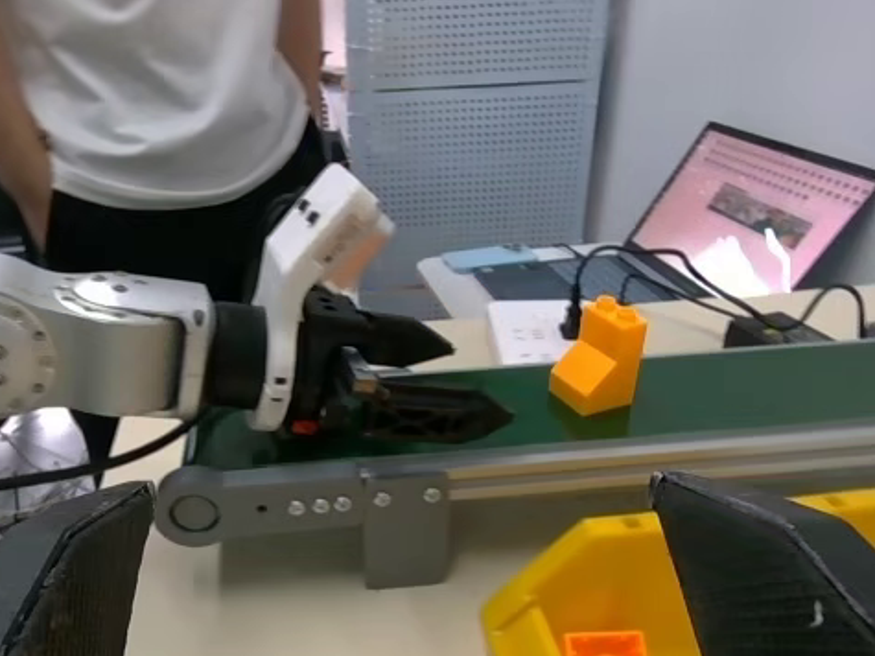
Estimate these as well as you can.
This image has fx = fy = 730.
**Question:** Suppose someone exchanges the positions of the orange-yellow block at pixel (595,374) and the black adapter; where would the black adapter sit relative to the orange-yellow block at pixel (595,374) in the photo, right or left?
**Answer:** left

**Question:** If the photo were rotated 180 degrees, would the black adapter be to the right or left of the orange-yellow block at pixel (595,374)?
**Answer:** left

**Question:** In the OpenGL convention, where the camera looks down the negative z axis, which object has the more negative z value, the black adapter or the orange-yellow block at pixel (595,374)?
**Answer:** the black adapter

